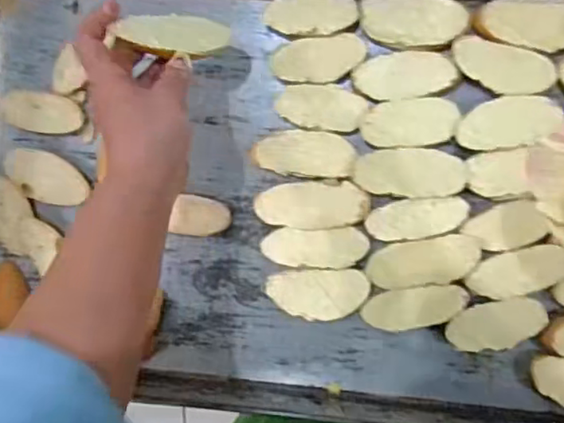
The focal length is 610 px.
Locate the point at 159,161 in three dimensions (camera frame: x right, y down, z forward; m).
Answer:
(-0.079, -0.032, 0.397)

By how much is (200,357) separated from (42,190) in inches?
8.27

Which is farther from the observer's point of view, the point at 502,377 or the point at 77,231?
the point at 502,377

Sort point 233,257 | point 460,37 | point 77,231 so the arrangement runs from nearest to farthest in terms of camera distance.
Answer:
point 77,231
point 460,37
point 233,257

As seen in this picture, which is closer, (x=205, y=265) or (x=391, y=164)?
(x=391, y=164)

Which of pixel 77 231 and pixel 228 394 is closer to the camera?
pixel 77 231

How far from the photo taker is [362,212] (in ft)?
1.720

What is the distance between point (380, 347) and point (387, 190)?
14.1cm

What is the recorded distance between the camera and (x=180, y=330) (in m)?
0.566

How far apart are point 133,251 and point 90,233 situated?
0.027m

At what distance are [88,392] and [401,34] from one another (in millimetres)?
363

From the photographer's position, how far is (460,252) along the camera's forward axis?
511 mm

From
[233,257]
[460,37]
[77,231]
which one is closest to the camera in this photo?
[77,231]

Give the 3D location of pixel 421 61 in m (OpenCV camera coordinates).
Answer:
(0.116, -0.124, 0.506)

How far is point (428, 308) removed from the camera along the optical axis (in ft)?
1.718

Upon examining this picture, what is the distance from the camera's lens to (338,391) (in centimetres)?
55.0

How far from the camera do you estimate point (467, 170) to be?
0.504 m

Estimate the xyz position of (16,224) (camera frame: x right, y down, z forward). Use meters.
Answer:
(-0.246, 0.012, 0.574)

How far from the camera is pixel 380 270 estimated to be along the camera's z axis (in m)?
0.525

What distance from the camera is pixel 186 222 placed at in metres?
0.548

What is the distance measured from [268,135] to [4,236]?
0.267 metres

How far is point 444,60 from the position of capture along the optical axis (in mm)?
502

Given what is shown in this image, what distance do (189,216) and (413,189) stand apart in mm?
197
